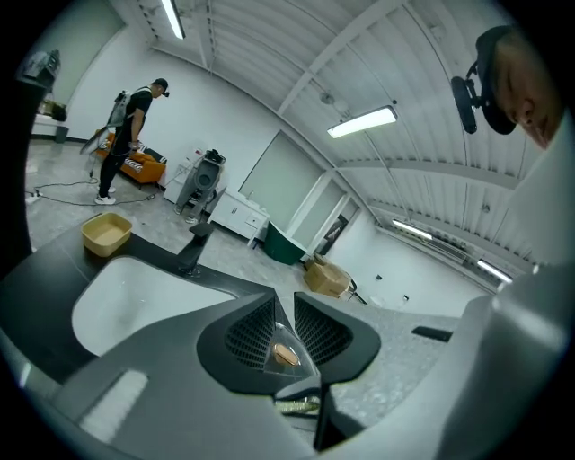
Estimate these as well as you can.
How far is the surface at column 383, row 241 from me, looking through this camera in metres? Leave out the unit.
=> 4.39
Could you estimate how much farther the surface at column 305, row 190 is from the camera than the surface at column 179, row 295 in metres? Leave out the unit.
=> 3.21
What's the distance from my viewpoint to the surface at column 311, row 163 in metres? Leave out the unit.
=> 3.34
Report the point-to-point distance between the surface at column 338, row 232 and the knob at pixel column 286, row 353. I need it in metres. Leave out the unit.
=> 4.62
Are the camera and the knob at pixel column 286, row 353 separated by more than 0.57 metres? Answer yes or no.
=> no
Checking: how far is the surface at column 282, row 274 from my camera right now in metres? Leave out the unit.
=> 2.62
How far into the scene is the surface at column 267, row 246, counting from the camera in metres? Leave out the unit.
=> 3.04
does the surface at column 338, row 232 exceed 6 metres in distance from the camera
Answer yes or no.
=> no
